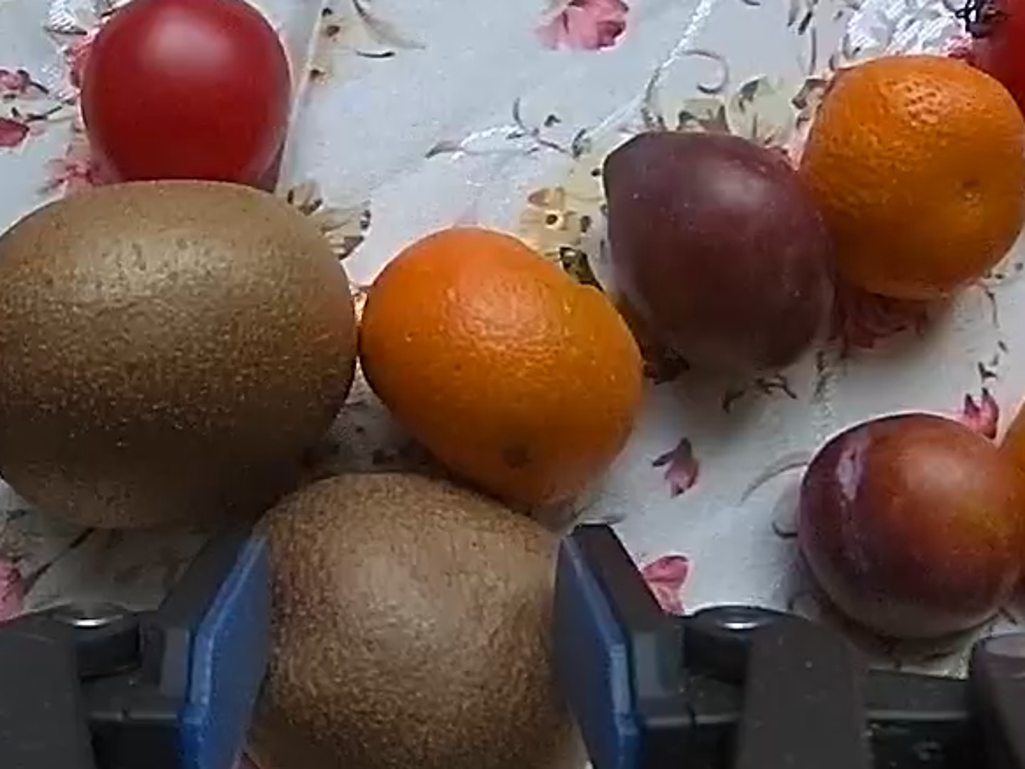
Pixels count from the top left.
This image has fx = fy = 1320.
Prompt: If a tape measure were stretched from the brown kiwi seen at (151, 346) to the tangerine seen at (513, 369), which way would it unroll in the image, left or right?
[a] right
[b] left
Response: a

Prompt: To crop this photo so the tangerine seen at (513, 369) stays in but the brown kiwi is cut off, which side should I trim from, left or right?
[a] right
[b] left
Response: b

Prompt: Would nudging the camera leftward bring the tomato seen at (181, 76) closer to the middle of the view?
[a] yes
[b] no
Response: a

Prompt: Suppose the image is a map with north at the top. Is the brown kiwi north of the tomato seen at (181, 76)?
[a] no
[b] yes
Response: a

